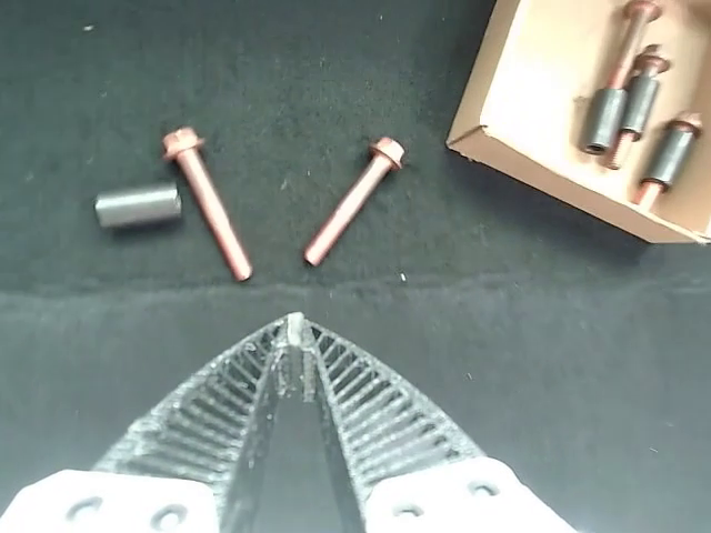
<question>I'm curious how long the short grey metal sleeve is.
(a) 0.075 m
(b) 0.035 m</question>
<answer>(b)</answer>
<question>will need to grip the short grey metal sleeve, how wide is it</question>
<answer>0.015 m</answer>
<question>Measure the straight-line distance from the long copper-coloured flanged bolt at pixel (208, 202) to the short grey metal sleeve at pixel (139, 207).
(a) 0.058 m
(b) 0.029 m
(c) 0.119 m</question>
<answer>(b)</answer>
